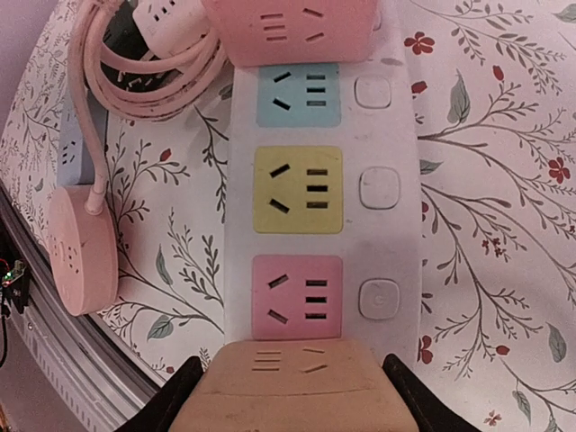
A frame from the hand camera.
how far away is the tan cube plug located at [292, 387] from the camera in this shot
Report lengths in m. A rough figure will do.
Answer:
That's 0.07m.
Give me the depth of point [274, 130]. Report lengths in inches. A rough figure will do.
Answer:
About 5in.
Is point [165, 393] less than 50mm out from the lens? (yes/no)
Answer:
No
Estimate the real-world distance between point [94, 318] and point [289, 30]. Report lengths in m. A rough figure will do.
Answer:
Around 0.27m.
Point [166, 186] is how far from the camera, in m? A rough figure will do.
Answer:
About 0.20m.
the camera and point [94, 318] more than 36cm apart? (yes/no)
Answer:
No
